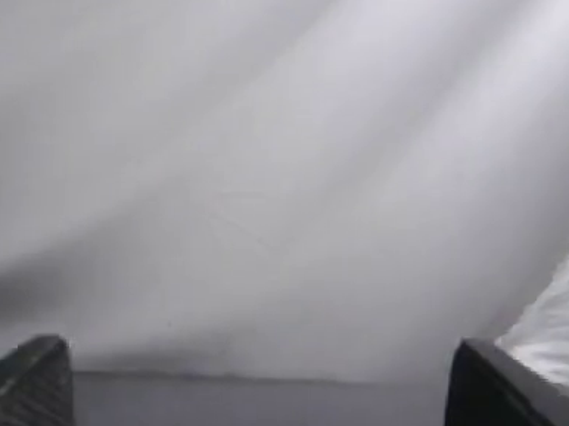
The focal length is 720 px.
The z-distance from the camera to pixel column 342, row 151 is 75cm.
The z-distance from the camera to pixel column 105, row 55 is 78cm.
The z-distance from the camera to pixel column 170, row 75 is 78cm.
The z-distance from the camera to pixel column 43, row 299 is 93cm.
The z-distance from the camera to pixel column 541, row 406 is 9cm.
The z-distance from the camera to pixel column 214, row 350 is 89cm.
